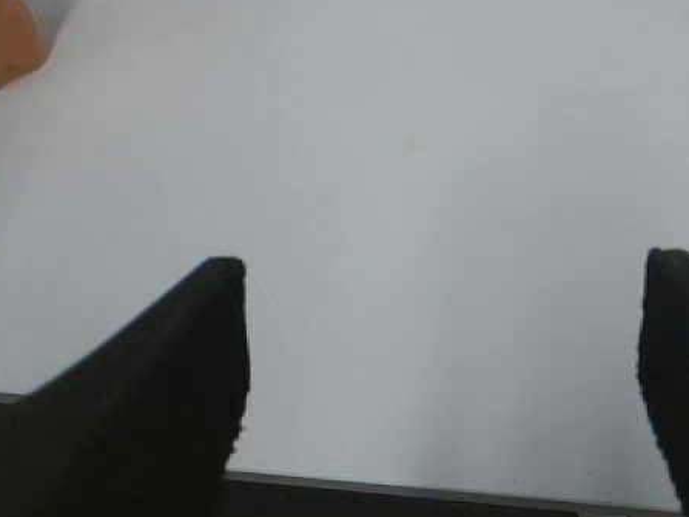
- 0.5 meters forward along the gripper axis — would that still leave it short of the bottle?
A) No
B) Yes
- A
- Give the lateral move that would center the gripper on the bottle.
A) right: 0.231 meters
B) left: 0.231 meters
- B
